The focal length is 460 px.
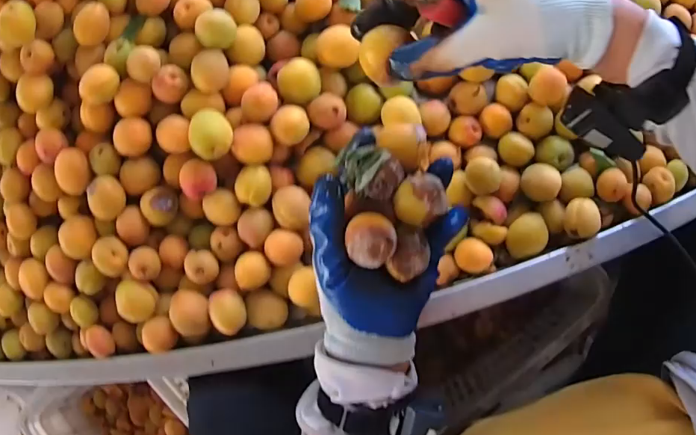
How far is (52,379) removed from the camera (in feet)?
1.449

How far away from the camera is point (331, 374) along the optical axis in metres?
0.342

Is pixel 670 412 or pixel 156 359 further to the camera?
pixel 156 359

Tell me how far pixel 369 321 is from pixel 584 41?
24.1 centimetres

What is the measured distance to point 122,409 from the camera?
0.766 metres

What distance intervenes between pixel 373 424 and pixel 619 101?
0.301 m

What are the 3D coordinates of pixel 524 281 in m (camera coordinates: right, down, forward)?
(0.161, 0.063, 0.399)

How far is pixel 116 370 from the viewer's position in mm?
437

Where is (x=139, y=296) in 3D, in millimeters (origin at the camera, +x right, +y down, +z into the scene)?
(-205, 85, 420)

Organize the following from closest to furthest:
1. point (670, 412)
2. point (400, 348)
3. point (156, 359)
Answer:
1. point (670, 412)
2. point (400, 348)
3. point (156, 359)

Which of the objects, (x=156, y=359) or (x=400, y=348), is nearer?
(x=400, y=348)

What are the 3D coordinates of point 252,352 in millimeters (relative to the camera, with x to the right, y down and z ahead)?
(-91, 132, 422)

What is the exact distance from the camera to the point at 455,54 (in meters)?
0.242

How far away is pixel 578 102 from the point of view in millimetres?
279

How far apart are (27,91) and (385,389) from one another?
1.441 feet

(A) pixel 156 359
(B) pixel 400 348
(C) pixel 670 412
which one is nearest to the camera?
(C) pixel 670 412

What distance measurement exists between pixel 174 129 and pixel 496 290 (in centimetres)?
33.7

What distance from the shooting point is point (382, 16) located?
0.877ft

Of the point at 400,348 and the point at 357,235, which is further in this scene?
the point at 400,348

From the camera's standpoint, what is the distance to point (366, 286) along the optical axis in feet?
1.093

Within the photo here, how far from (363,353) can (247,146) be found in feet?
0.705

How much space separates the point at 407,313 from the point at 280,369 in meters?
0.163

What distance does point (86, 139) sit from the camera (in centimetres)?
42.9
